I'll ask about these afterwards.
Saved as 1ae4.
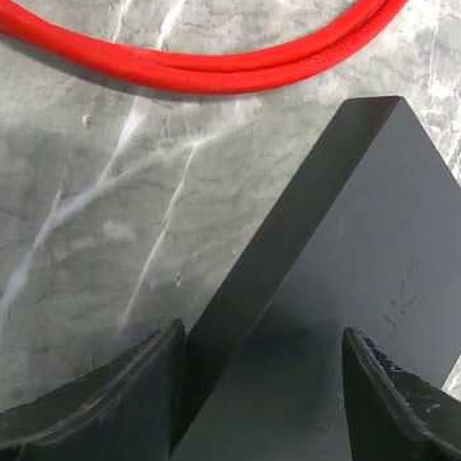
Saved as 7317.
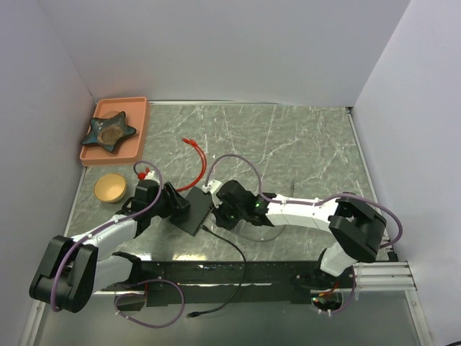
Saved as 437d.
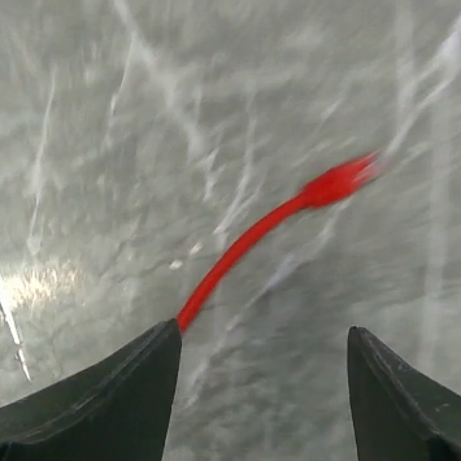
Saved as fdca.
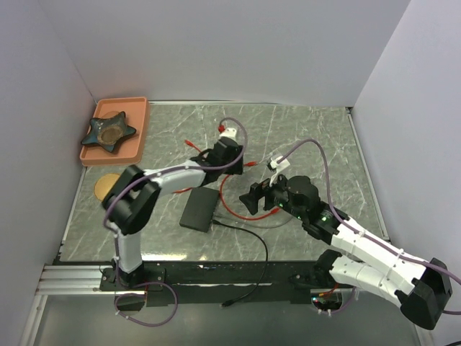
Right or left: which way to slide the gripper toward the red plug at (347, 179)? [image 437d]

Right

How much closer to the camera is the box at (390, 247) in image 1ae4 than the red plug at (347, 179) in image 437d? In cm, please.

7.7cm

